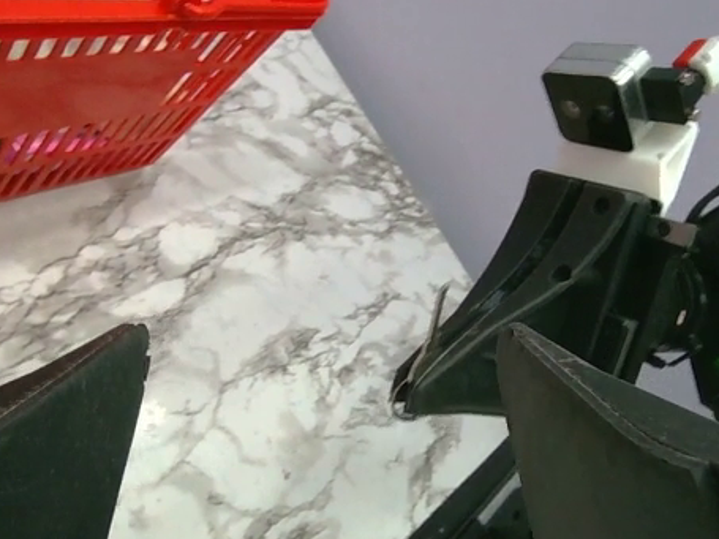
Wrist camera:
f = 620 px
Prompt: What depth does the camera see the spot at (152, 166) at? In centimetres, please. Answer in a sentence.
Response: Looking through the camera, the spot at (152, 166) is about 58.9 cm away.

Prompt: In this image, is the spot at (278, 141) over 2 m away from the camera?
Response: No

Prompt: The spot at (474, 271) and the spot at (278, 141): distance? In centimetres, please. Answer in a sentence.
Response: A straight line from the spot at (474, 271) to the spot at (278, 141) would be 33.7 cm long.

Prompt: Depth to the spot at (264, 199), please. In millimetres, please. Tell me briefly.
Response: The depth of the spot at (264, 199) is 666 mm.

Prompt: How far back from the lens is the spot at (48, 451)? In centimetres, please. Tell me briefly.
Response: The spot at (48, 451) sits 10.0 cm from the camera.

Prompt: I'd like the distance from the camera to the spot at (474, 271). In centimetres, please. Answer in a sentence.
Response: The spot at (474, 271) appears at a camera distance of 88.2 cm.

